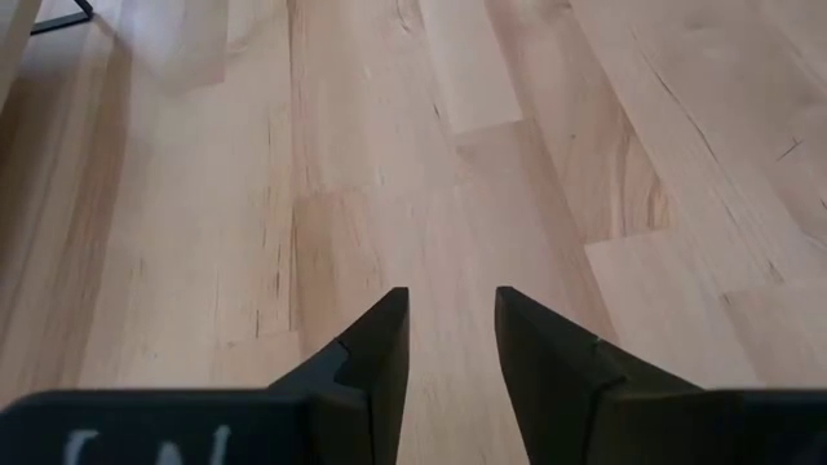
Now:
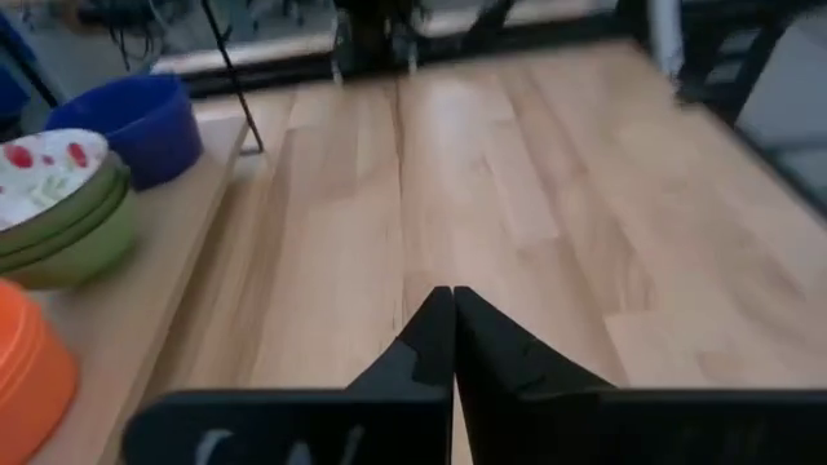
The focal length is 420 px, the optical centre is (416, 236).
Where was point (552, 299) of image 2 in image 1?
[509, 220]
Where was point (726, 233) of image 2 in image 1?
[777, 93]
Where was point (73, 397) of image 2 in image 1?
out of view
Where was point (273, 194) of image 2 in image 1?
[108, 82]
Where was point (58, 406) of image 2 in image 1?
out of view
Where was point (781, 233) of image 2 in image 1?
out of view
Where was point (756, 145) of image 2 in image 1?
out of view
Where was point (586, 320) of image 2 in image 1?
[558, 253]
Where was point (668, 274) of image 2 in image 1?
[685, 168]
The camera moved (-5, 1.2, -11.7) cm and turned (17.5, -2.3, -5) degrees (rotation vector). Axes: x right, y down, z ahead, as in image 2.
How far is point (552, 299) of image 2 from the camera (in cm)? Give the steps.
Same point in image 1: (509, 220)
Lens distortion: small
With the camera's turn undone = (509, 220) rotated by (-17.5, 2.3, 5) degrees = (526, 361)
Disparity in y = 361 - 299 = 62 px
Pixels from centre = 361 - 236 = 125 px
Depth = (focal length · move down - pixels from centre · move ahead) / disparity = (420 · 1.2 - 125 · (-11.7)) / 62 = (504 - (-1462.5)) / 62 = 1966.5 / 62 = 31.7 cm
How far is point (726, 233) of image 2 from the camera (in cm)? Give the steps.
Same point in image 1: (777, 93)
Lens distortion: small
With the camera's turn undone = (777, 93) rotated by (-17.5, 2.3, 5) degrees = (796, 256)
Disparity in x = 796 - 726 = 70 px
Pixels from centre = 796 - 416 = 380 px
Depth = (focal length · move right - pixels from centre · move ahead) / disparity = (420 · (-5) - 380 · (-11.7)) / 70 = (-2100 - (-4446)) / 70 = 2346 / 70 = 33.5 cm
